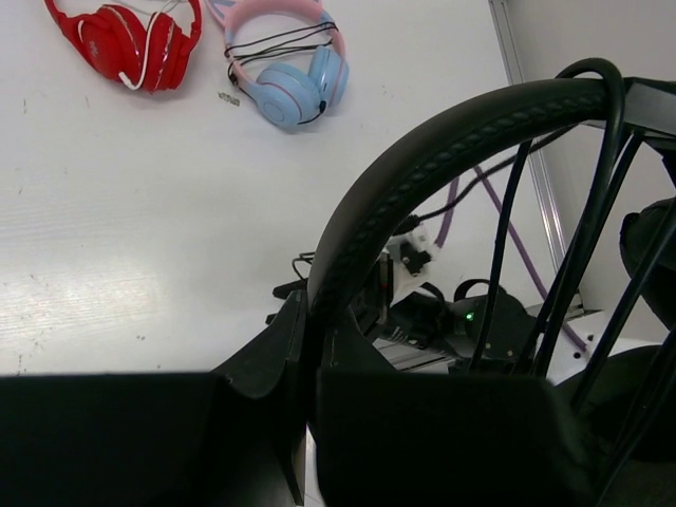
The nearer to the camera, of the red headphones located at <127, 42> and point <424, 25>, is the red headphones located at <127, 42>.
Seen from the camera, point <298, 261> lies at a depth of 0.579 m.
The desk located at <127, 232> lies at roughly 0.499 m from the camera.
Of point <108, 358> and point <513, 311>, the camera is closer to point <513, 311>.
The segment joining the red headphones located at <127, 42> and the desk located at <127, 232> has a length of 0.216 m.
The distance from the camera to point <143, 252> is 0.502 m.
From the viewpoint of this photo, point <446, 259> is 0.681 m away.
